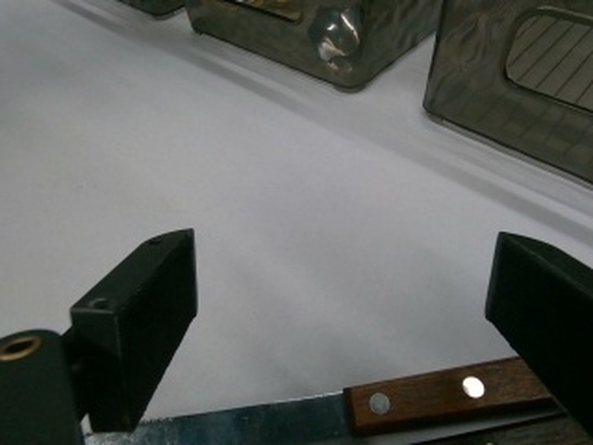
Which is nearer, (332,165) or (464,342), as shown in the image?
(464,342)

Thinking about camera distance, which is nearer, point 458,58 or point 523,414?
point 523,414

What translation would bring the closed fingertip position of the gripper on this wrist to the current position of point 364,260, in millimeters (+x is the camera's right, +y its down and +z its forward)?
(16, 8, 45)

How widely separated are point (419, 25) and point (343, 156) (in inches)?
4.40

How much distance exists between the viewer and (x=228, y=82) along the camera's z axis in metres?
0.25

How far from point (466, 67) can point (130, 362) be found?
0.568 ft

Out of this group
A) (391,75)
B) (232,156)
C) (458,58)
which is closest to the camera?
(458,58)

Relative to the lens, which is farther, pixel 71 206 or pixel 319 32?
pixel 319 32

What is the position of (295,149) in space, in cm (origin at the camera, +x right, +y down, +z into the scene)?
(0.0, -3.6, 20.1)

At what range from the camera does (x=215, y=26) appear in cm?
27.1

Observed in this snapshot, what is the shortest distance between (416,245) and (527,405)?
0.07 meters

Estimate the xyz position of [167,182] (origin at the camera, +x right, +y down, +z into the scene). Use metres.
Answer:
(-0.062, -0.019, 0.195)

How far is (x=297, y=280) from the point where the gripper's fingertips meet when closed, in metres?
0.04

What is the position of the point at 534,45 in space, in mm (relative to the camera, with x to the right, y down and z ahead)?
(144, -107, 240)

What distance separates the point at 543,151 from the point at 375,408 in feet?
0.43

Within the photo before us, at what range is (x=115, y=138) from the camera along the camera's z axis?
0.22 m

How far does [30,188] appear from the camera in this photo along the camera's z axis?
20.2 cm

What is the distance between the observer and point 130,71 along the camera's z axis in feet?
0.87

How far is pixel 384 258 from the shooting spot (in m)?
0.16

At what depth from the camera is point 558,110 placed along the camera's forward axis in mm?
157

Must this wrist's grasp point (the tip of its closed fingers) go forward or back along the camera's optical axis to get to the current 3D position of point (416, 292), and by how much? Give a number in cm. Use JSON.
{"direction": "forward", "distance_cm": 3.4}

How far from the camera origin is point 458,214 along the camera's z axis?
0.17 m

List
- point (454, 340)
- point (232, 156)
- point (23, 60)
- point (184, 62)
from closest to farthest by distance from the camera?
point (454, 340) < point (232, 156) < point (184, 62) < point (23, 60)

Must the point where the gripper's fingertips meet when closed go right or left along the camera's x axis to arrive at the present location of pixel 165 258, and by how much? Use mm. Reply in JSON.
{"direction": "left", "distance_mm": 35}

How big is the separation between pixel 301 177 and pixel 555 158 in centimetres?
11.0

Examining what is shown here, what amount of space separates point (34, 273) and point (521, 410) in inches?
7.25

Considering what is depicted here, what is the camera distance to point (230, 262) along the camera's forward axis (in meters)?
0.16
